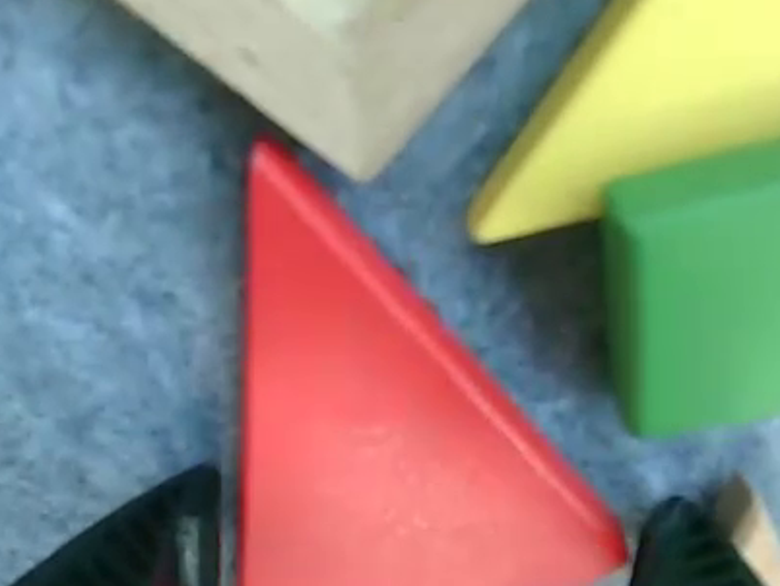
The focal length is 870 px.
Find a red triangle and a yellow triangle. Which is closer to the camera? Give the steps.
Red triangle: at (414, 519), depth ≈ 10.8 cm
Yellow triangle: at (732, 39), depth ≈ 8.1 cm
Depths: 8.1 < 10.8
Closer: yellow triangle
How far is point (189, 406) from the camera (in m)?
0.112
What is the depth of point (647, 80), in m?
0.083
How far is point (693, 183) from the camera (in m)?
0.082
